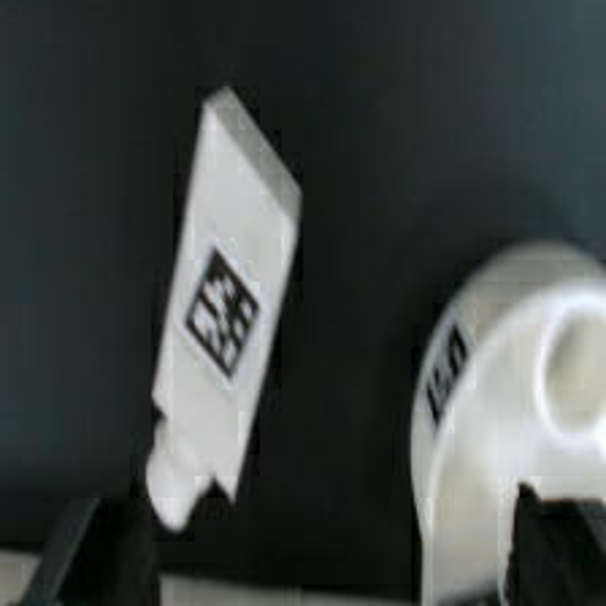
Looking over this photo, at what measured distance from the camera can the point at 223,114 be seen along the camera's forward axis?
0.467 feet

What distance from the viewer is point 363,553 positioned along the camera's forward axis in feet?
0.67

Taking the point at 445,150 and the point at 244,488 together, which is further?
the point at 244,488

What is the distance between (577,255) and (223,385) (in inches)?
5.55

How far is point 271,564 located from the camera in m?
0.21

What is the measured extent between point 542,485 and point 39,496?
0.23 metres

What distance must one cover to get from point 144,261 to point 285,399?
6.9 cm

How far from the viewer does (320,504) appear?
201 mm

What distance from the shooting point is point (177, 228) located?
17.9cm

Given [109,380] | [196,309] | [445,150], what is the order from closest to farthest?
[196,309] < [445,150] < [109,380]

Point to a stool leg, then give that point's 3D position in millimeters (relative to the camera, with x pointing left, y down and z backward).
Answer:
[231, 298], at (26, 0, -147)

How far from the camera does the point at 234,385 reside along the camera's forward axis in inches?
6.02

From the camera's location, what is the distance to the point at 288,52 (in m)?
0.16

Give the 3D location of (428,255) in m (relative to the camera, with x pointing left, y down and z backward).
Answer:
(-0.050, -0.010, -0.177)

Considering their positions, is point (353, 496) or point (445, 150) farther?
point (353, 496)

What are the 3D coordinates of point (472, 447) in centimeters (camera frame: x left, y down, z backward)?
(-6.9, 3.6, -18.1)

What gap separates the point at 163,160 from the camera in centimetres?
17.4

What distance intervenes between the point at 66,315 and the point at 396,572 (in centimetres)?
16.5
